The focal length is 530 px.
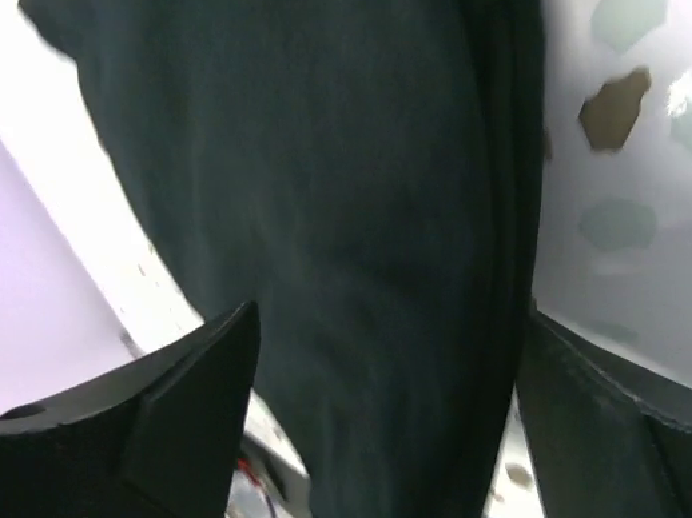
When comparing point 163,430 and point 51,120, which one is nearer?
point 163,430

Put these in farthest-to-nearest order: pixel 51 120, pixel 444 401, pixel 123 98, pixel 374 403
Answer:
pixel 51 120 → pixel 123 98 → pixel 374 403 → pixel 444 401

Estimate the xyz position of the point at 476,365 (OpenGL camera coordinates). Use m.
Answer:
(0.035, -0.029, -0.141)

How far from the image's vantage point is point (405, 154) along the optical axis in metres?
0.13

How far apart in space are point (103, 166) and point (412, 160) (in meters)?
0.34

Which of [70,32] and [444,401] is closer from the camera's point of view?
[444,401]

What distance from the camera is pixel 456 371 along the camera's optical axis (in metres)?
0.14

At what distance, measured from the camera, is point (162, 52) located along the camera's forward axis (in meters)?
0.20

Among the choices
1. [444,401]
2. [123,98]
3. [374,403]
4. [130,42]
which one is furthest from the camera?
[123,98]

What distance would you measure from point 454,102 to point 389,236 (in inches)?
1.67

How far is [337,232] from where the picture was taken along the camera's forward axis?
0.16m

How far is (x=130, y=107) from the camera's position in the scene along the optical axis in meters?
0.24

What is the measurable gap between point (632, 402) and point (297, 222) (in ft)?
0.38

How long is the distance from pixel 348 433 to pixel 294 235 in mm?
71

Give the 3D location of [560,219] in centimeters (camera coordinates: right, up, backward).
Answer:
(5.5, 1.0, -13.1)

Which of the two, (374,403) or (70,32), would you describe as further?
(70,32)

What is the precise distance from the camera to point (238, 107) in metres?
0.18

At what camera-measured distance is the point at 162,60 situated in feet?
0.67

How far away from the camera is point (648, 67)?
0.10 metres

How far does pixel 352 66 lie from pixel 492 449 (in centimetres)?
11.3

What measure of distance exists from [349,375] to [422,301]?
4.9 centimetres

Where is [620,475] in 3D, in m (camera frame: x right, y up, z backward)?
(0.042, -0.033, -0.078)

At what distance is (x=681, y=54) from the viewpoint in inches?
3.60
